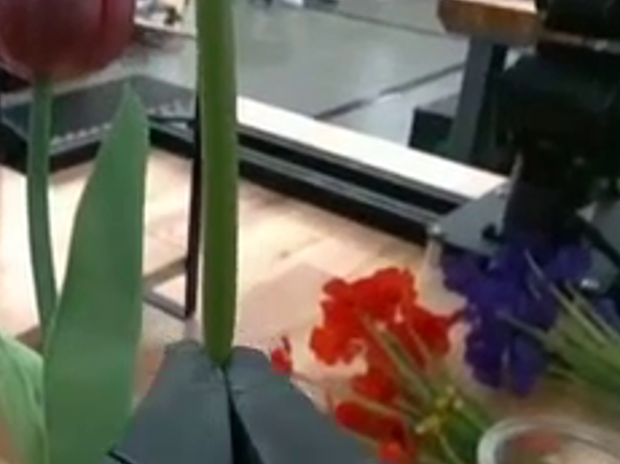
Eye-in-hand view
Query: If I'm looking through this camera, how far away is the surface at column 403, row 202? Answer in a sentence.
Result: The surface at column 403, row 202 sits about 29.2in away.
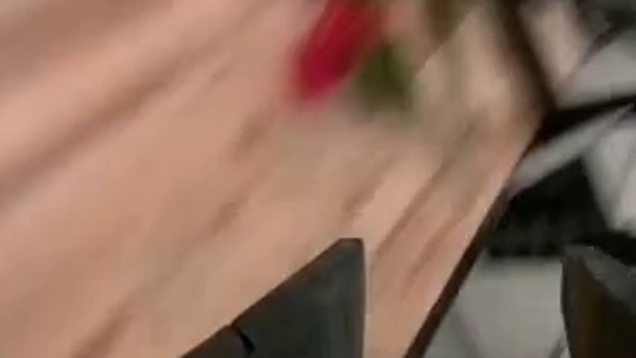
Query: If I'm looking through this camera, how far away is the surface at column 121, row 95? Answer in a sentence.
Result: The surface at column 121, row 95 sits about 17.3in away.
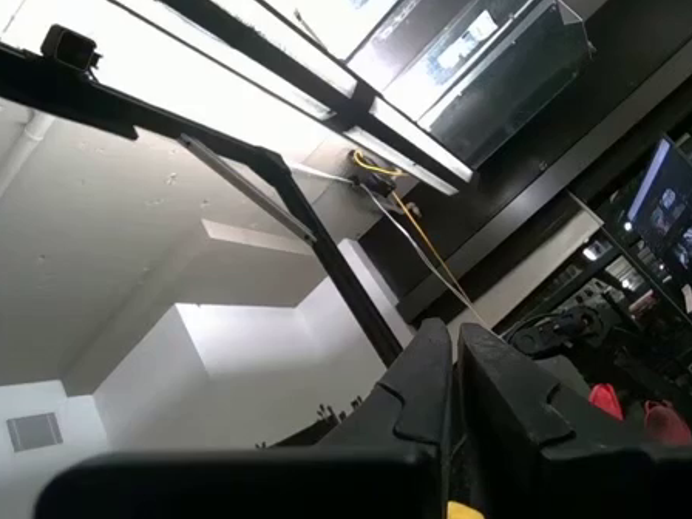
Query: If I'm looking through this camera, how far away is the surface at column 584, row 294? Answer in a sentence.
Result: The surface at column 584, row 294 sits about 132.9in away.
